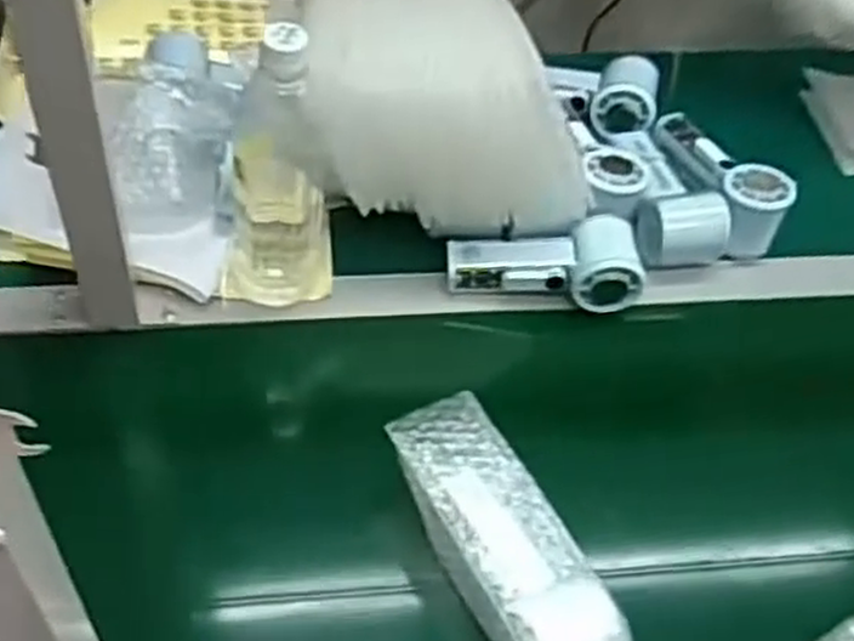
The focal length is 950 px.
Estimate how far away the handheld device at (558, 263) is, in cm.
76.1
